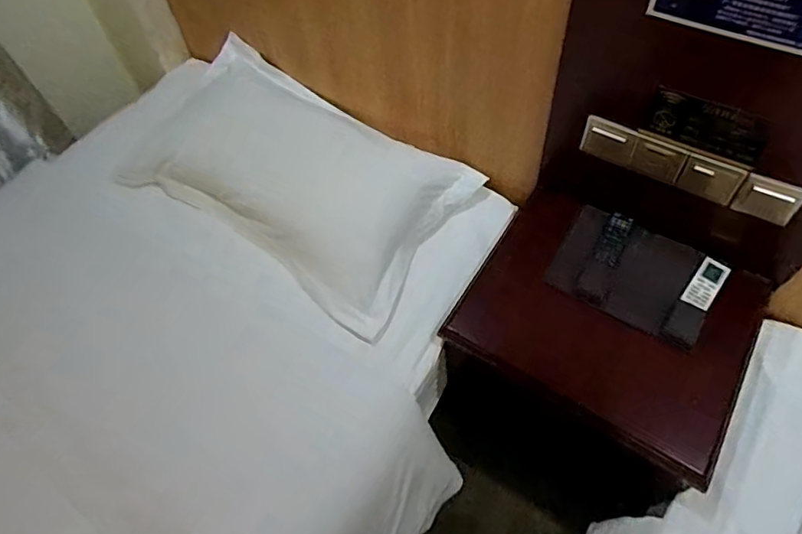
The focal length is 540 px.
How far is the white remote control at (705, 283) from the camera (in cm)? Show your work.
Edge pixels: (717, 261), (692, 306)
Physical span across the line of sight ≈ 9.2 cm
Apparent span = sqrt((717 - 692)^2 + (306 - 261)^2) = 51 px
Distance = focal length * physical span / apparent span = 540 * 9.2 / 51 = 97.4 cm
